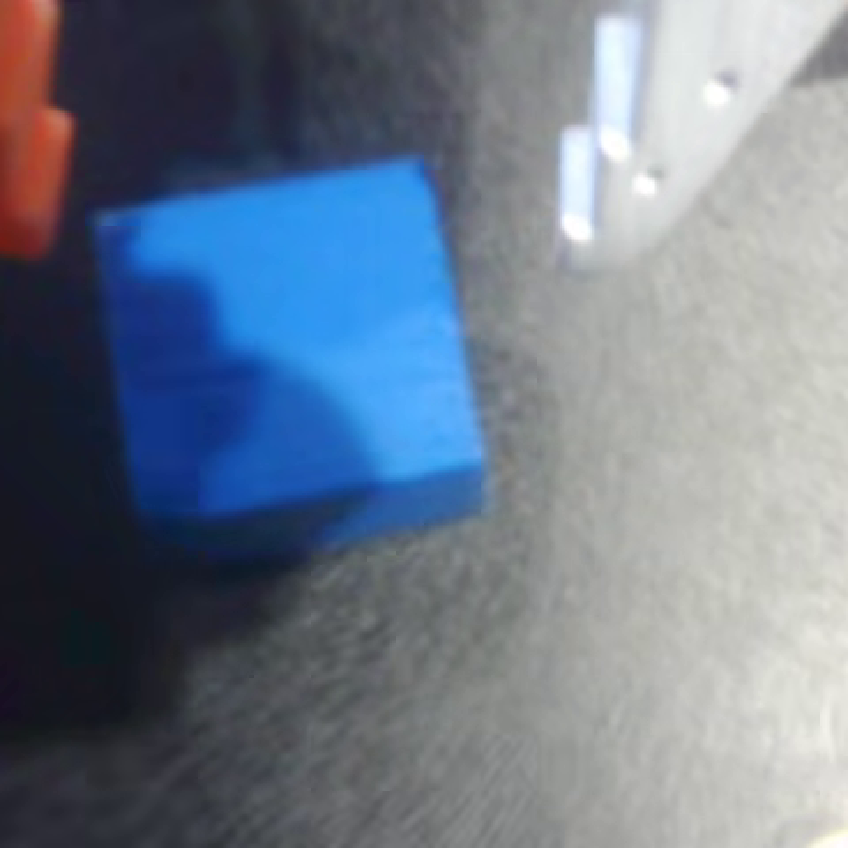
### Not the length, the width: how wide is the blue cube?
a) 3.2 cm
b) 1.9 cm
a) 3.2 cm

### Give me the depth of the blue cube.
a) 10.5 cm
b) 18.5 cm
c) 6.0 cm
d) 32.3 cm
a) 10.5 cm

